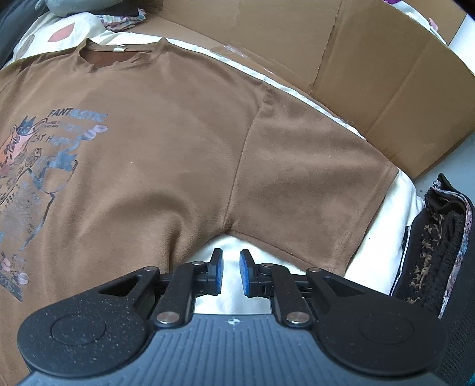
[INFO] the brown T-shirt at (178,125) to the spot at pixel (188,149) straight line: 4 cm
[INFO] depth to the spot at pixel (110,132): 23 cm
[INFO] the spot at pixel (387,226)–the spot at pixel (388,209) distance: 2 cm
